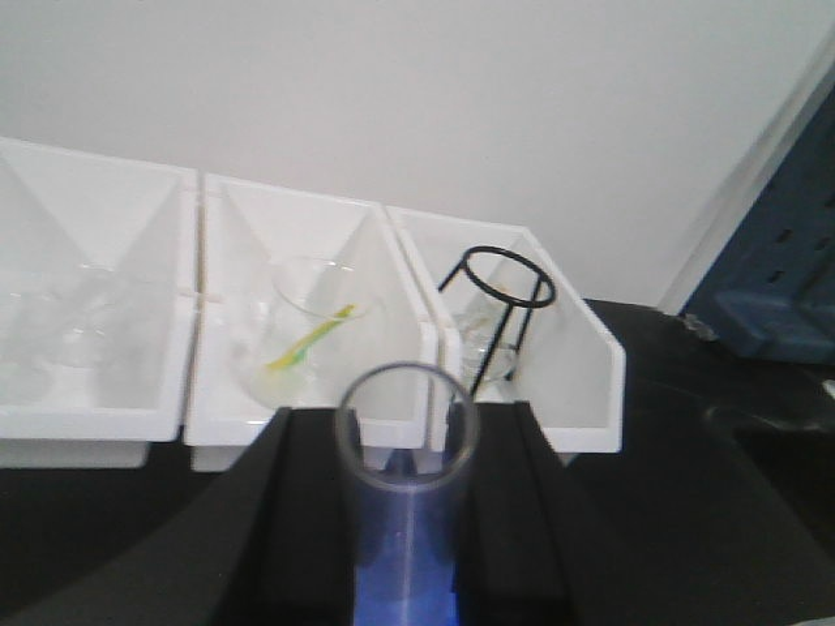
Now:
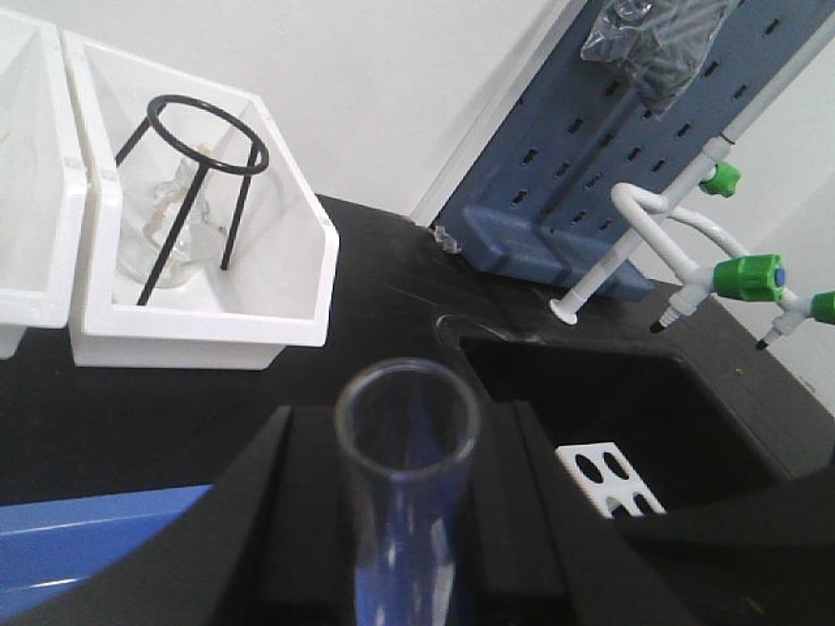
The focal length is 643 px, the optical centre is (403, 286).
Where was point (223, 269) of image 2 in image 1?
[508, 379]
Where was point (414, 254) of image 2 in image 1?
[670, 346]
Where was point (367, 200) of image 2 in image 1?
[614, 295]
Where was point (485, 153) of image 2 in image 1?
[735, 239]
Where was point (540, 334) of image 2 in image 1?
[820, 420]
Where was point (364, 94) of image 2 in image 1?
[610, 204]
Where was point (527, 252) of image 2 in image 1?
[793, 333]
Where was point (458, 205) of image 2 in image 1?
[709, 292]
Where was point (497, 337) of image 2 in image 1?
[772, 426]
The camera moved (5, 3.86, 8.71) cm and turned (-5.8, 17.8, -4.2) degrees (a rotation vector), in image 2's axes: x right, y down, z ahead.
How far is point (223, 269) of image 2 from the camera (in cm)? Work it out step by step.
Match in image 1: (508, 379)
Lens distortion: small
With the camera's turn undone = (508, 379) rotated by (5.8, -17.8, 4.2) degrees = (302, 313)
Disparity in x = 302 - 223 = 79 px
Pixels from centre = 302 - 403 = -101 px
Depth = (focal length · move right - pixels from centre · move ahead) / disparity = (643 · 5 - (-101) · 8.71) / 79 = (3215 - (-879.71)) / 79 = 4094.71 / 79 = 51.8 cm
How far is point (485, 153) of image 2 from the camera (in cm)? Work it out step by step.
Match in image 1: (735, 239)
Lens distortion: small
With the camera's turn undone = (735, 239) rotated by (5.8, -17.8, 4.2) degrees = (517, 196)
Disparity in y = 196 - 153 = 43 px
Pixels from centre = 196 - 286 = -90 px
Depth = (focal length · move down - pixels from centre · move ahead) / disparity = (643 · 3.86 - (-90) · 8.71) / 43 = (2481.98 - (-783.9)) / 43 = 3265.88 / 43 = 76.0 cm
